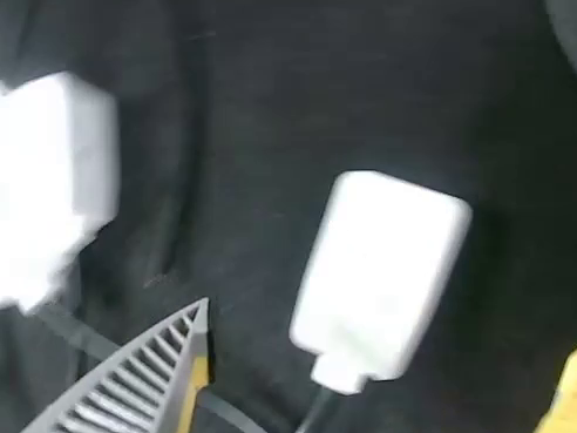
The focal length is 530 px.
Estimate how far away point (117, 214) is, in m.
0.204
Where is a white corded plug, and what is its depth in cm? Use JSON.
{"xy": [389, 238], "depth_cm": 14.5}
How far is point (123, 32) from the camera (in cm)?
21.4
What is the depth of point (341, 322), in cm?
14.8
